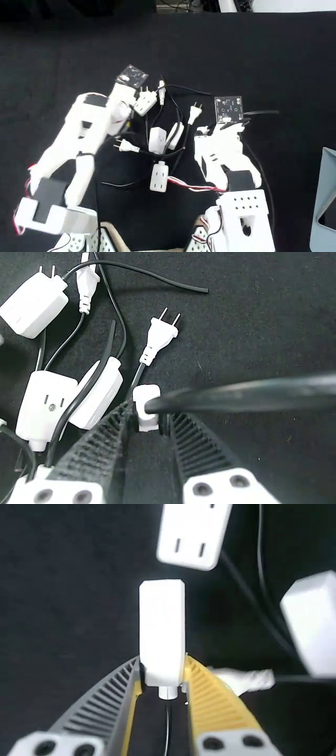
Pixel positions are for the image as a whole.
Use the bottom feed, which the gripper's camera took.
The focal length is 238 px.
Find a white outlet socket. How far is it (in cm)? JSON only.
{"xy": [194, 533], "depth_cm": 11.3}
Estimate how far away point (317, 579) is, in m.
0.12
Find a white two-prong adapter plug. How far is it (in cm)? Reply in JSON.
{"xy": [161, 630], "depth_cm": 11.7}
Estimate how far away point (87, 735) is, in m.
0.08
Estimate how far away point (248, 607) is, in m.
0.14
